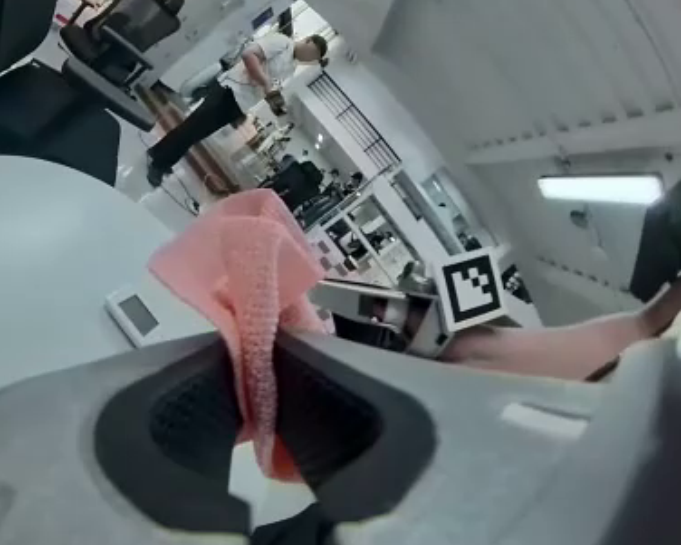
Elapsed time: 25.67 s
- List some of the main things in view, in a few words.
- Pink cloth, gripper, white table, chairs, person, square marker, ceiling light
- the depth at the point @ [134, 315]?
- about 23.7 cm
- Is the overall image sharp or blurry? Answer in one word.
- Blurry
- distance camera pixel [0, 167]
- about 12.3 cm
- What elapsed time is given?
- The elapsed time given is 25.67 s.
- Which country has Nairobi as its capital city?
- Nairobi is the capital city of Kenya.
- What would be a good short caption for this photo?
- A gripper holds a pink cloth beside a white table in a busy indoor workspace.
